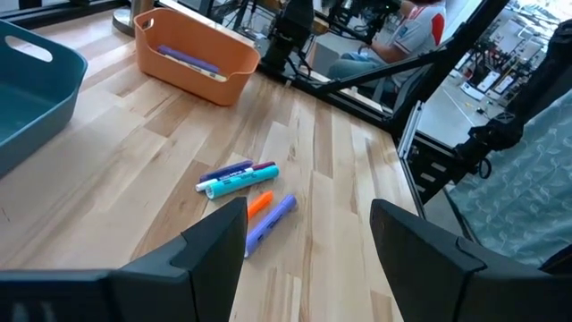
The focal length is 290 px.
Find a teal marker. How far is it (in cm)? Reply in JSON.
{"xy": [221, 188], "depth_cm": 36.4}
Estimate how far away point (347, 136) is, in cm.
67.0
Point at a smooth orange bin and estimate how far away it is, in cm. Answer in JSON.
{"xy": [173, 30], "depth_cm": 56.4}
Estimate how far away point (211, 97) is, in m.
0.513
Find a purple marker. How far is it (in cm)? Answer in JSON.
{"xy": [259, 233], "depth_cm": 33.8}
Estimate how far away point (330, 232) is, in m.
0.411
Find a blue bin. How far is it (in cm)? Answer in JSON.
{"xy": [40, 83], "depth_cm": 34.5}
